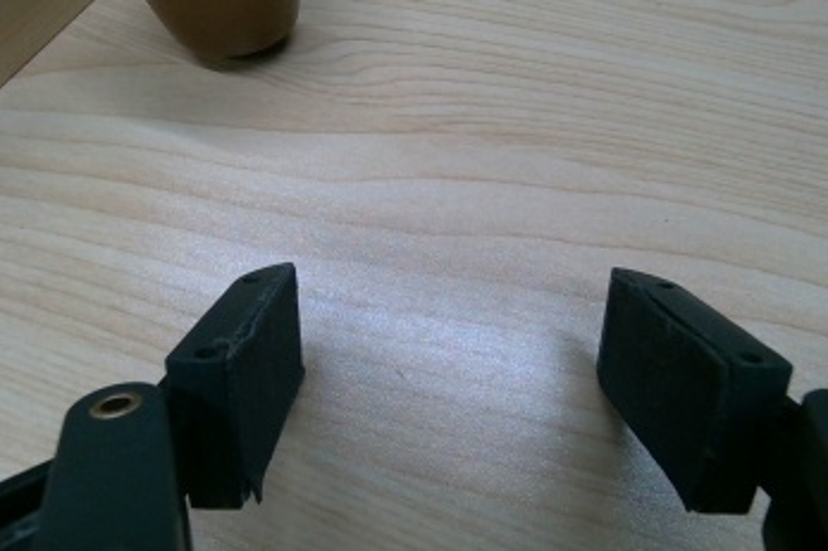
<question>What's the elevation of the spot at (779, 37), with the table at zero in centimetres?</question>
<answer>Approximately 0.0 cm</answer>
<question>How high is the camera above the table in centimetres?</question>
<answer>Approximately 10.1 cm</answer>
